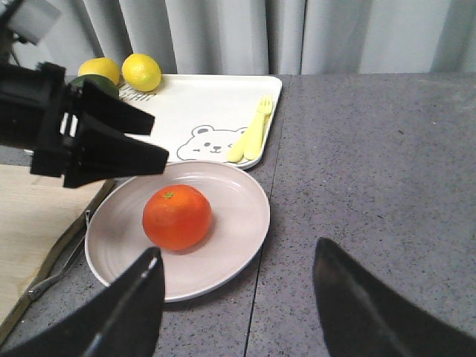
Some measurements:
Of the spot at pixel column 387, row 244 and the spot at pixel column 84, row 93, the spot at pixel column 84, row 93 is higher.
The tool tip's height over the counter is 0.212 meters.
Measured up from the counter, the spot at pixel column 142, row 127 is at 0.124 meters.
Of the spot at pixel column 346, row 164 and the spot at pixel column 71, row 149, the spot at pixel column 71, row 149 is higher.
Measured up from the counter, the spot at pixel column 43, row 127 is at 0.190 meters.
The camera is 0.310 meters above the counter.
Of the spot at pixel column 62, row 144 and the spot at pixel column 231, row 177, the spot at pixel column 231, row 177 is lower.
